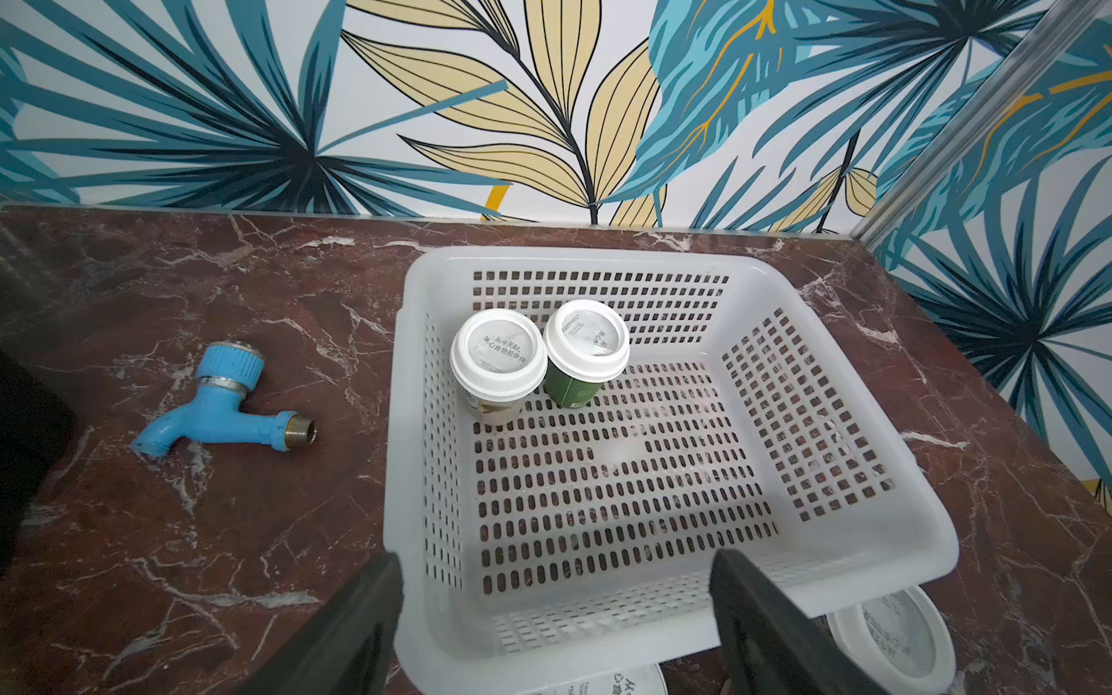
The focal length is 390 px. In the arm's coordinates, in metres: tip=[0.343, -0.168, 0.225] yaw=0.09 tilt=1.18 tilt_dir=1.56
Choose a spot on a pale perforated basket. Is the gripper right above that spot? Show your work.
Pale perforated basket: pixel (562, 519)
Where the gripper would land: (489, 632)
Offset right in the image ≈ 0.055 m
Offset up in the image ≈ 0.074 m
Image right, in the arm's axes = (cos(yaw), sin(yaw)) = (cos(0.09), sin(0.09)) = (0.996, 0.090)
Image up, in the arm's axes = (-sin(yaw), cos(yaw)) = (-0.090, 0.996)
Move = offset right · image right + offset up · image up = 0.055 · (0.996, 0.090) + 0.074 · (-0.090, 0.996) = (0.048, 0.079) m
New position = tip + move = (0.343, -0.168) + (0.048, 0.079) = (0.391, -0.089) m
Length of the move = √(0.048² + 0.079²) = 0.092 m
Lined up (within 0.02 m)? 0.092 ≥ 0.02, so no
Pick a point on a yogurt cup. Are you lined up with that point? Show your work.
Yogurt cup: pixel (500, 355)
Where the gripper would land: (489, 632)
Offset right in the image ≈ -0.010 m (measured in the arm's xy plane; from this camera angle, the point appears right of the landing spot)
Offset up in the image ≈ 0.163 m
Image right, in the arm's axes = (cos(yaw), sin(yaw)) = (cos(0.09), sin(0.09)) = (0.996, 0.090)
Image up, in the arm's axes = (-sin(yaw), cos(yaw)) = (-0.090, 0.996)
Move = offset right · image right + offset up · image up = -0.010 · (0.996, 0.090) + 0.163 · (-0.090, 0.996) = (-0.025, 0.161) m
New position = tip + move = (0.343, -0.168) + (-0.025, 0.161) = (0.318, -0.007) m
Length of the move = √((-0.025)² + 0.161²) = 0.163 m
Lined up (within 0.02 m)? 0.163 ≥ 0.02, so no
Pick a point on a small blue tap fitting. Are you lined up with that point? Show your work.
Small blue tap fitting: pixel (210, 421)
Where the gripper would land: (489, 632)
Offset right in the image ≈ -0.205 m
Offset up in the image ≈ 0.118 m
Image right, in the arm's axes = (cos(yaw), sin(yaw)) = (cos(0.09), sin(0.09)) = (0.996, 0.090)
Image up, in the arm's axes = (-sin(yaw), cos(yaw)) = (-0.090, 0.996)
Move = offset right · image right + offset up · image up = -0.205 · (0.996, 0.090) + 0.118 · (-0.090, 0.996) = (-0.215, 0.099) m
New position = tip + move = (0.343, -0.168) + (-0.215, 0.099) = (0.128, -0.069) m
Length of the move = √((-0.215)² + 0.099²) = 0.237 m
Lined up (within 0.02 m)? 0.237 ≥ 0.02, so no
